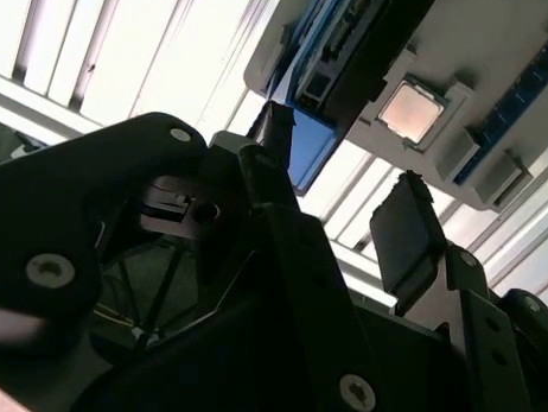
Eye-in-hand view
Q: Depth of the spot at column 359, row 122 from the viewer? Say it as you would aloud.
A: thirty-two centimetres
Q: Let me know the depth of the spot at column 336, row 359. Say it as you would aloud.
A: seven centimetres
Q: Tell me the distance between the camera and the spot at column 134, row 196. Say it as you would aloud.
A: ten centimetres
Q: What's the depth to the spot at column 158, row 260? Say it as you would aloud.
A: one hundred forty-eight centimetres
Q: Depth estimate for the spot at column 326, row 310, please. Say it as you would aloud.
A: seven centimetres
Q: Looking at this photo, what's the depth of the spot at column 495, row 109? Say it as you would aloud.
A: thirty centimetres
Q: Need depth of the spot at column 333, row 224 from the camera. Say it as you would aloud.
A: thirty-eight centimetres
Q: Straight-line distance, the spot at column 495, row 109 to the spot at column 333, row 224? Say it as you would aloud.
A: fifteen centimetres
